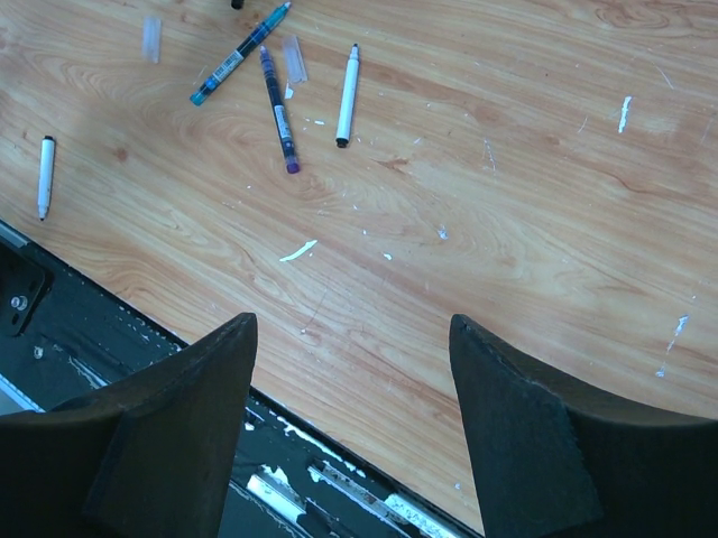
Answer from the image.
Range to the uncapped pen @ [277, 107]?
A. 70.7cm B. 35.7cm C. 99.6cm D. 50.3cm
B. 35.7cm
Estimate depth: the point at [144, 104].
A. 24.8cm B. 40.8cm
B. 40.8cm
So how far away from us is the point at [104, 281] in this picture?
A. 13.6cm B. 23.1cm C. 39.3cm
C. 39.3cm
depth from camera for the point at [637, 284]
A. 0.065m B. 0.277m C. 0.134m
B. 0.277m
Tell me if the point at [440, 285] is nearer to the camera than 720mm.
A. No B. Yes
B. Yes
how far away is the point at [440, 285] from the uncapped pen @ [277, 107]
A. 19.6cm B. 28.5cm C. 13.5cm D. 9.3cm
A. 19.6cm
